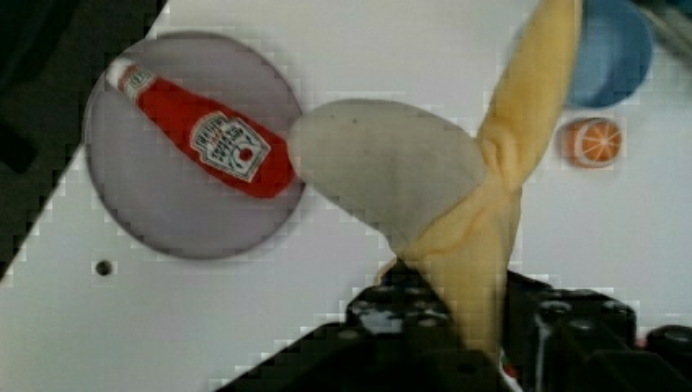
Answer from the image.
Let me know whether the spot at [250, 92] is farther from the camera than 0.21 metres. yes
